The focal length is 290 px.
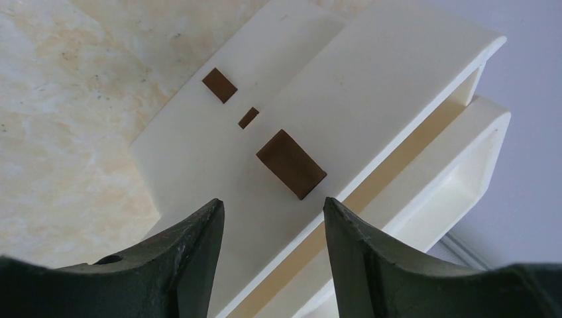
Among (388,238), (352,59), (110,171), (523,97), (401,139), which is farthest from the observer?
(523,97)

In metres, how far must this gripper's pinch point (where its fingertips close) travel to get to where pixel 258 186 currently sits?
0.04

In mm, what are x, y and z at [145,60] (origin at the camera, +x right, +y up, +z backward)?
(-130, 96, -273)

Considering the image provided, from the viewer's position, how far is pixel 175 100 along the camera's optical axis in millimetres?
312

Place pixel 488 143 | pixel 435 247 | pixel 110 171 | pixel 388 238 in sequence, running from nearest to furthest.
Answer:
pixel 388 238, pixel 488 143, pixel 110 171, pixel 435 247

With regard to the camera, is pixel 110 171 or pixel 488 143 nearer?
pixel 488 143

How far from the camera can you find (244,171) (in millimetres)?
201

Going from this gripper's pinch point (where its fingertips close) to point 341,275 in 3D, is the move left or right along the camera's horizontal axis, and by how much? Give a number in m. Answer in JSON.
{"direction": "right", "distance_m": 0.027}

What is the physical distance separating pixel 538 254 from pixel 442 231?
0.31m

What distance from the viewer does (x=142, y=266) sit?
0.06 meters

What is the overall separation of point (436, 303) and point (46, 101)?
1.015ft

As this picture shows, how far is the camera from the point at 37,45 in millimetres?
215

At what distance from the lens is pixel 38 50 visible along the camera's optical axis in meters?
0.22

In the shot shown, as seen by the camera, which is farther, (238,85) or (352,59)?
(238,85)

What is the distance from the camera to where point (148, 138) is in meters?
0.31

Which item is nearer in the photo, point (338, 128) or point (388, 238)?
point (388, 238)

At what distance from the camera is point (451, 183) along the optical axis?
1.142 feet

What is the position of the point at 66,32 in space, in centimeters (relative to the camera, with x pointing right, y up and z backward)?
(-16.8, 10.1, -22.1)

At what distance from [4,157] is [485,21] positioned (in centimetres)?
60.6

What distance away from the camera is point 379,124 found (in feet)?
0.55

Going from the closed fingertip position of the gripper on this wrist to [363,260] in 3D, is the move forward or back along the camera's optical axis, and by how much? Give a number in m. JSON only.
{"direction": "back", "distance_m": 0.069}

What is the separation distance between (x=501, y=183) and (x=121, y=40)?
1.992ft

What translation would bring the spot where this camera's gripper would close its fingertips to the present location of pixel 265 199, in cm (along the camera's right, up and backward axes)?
(-0.6, -0.4, -3.6)

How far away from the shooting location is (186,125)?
28.4 centimetres

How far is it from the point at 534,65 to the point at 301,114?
0.41 metres

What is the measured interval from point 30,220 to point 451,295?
0.40m

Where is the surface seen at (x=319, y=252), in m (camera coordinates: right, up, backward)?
(0.027, -0.066, -0.208)
